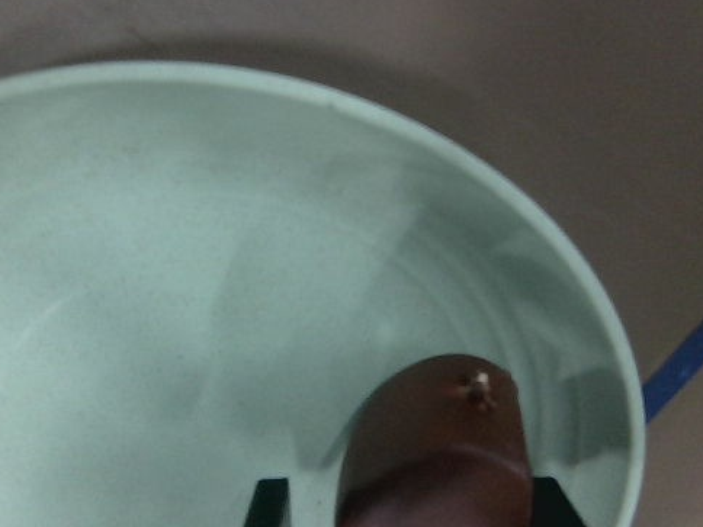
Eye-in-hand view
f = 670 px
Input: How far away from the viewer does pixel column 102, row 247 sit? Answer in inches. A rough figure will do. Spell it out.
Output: Six inches
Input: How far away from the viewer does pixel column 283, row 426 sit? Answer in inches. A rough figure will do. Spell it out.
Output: Seven inches
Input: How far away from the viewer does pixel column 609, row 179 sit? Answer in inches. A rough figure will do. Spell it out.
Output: Six inches
